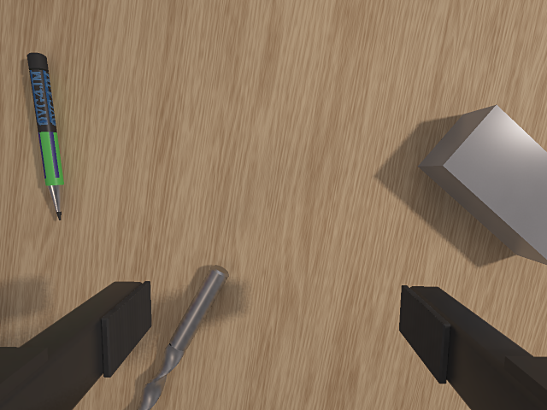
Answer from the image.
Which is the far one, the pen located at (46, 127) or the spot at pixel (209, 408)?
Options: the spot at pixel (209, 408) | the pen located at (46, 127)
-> the spot at pixel (209, 408)
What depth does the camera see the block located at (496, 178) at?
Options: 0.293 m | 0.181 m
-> 0.181 m
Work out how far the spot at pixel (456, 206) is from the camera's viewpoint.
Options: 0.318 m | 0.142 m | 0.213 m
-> 0.213 m
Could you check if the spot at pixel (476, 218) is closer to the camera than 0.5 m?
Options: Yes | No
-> Yes
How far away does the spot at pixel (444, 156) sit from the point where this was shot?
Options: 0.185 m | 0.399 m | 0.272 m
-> 0.185 m
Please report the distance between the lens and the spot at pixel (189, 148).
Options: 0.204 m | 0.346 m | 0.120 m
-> 0.204 m
